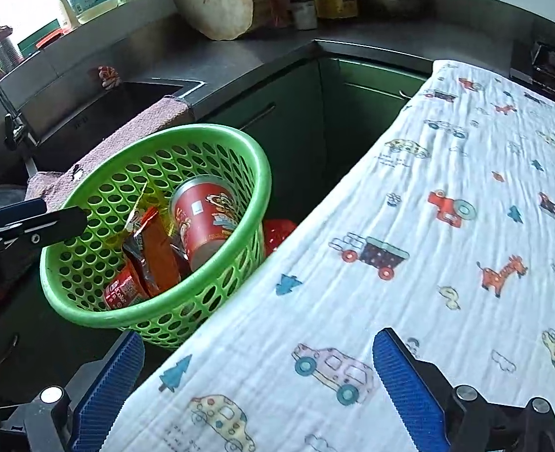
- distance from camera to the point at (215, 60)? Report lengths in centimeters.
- 63.8 cm
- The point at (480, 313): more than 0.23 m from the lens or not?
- no
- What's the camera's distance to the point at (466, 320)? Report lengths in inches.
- 6.6 in
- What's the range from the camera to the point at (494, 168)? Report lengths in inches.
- 9.8 in
